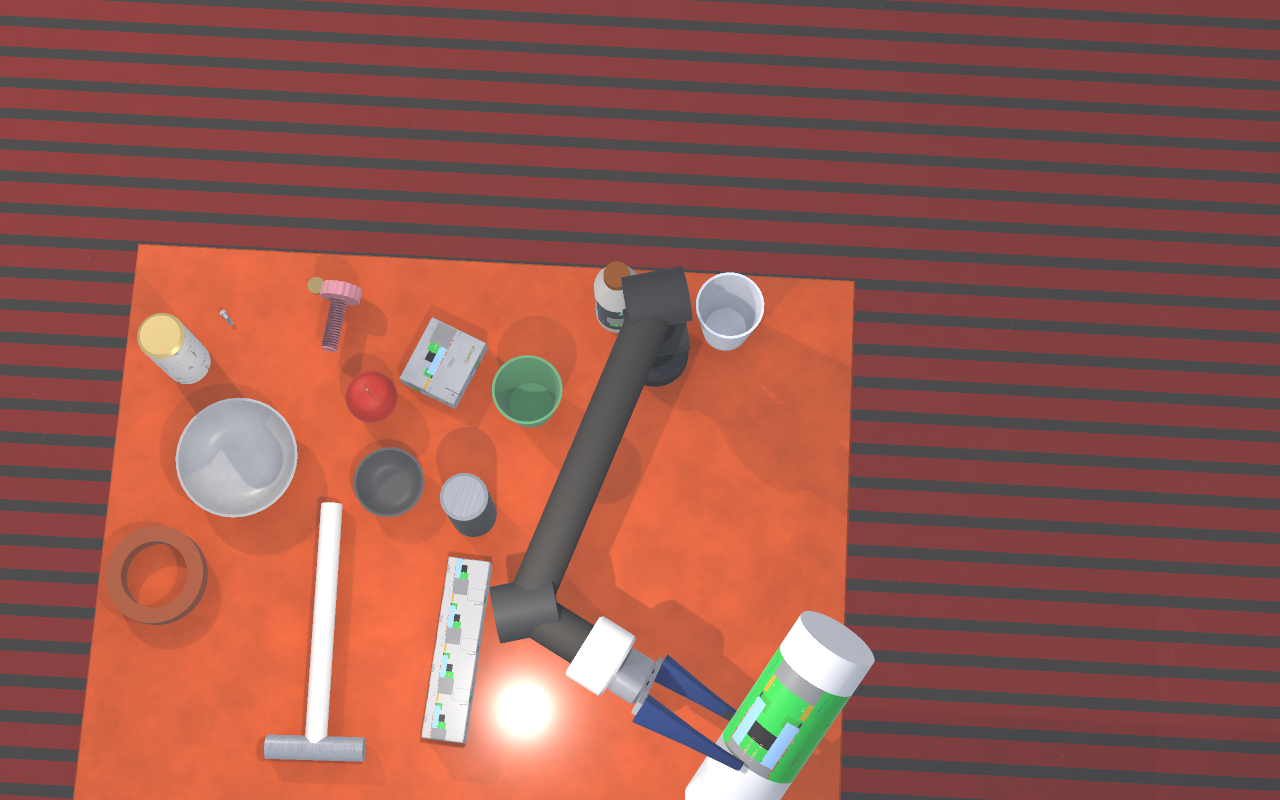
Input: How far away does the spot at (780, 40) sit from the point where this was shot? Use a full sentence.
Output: The distance from the camera to the spot at (780, 40) is 3.01 m.
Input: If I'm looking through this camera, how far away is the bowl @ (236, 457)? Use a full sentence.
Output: From where the picture was taken, the bowl @ (236, 457) is about 2.11 m away.
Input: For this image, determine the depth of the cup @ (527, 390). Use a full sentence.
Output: The image puts the cup @ (527, 390) at a depth of 2.13 m.
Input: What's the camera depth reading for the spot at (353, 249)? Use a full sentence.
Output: The depth of the spot at (353, 249) is 2.93 m.
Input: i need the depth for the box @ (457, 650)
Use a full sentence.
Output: The box @ (457, 650) lies at roughly 2.03 m from the camera.
